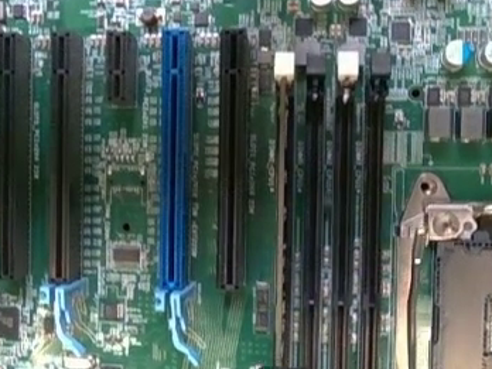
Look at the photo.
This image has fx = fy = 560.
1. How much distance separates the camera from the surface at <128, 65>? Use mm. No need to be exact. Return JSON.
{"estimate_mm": 196}
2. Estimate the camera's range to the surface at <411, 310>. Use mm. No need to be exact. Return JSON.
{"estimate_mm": 195}
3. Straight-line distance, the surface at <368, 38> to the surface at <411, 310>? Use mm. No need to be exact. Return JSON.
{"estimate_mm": 96}
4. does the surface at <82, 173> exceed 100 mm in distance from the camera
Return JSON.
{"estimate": true}
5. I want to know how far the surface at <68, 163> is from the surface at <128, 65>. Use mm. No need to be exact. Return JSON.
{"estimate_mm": 41}
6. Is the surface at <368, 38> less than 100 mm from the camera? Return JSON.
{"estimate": false}
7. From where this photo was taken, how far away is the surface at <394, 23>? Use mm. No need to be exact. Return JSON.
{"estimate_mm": 193}
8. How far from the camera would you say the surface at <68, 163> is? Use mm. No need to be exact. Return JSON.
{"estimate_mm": 200}
